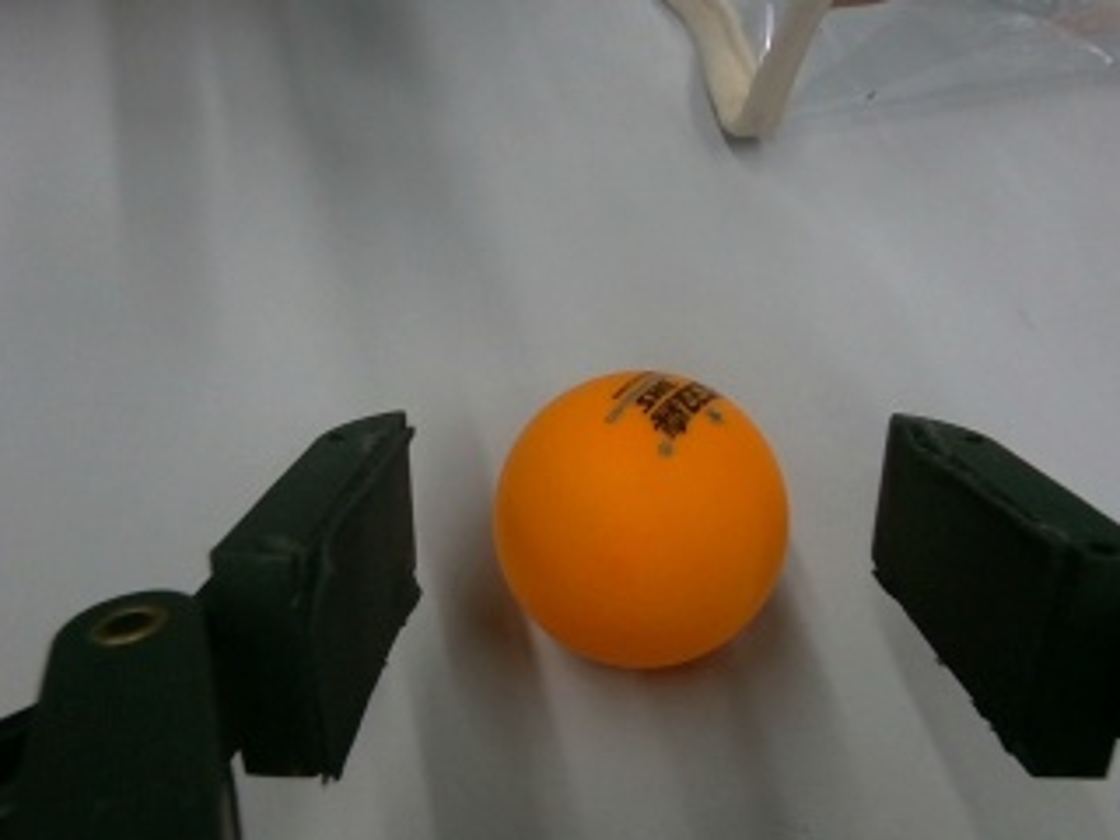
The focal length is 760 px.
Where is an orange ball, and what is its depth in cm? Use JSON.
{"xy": [642, 519], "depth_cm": 8.8}
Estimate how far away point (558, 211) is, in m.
0.15
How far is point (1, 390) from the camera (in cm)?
13.1
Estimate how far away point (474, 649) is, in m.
0.12
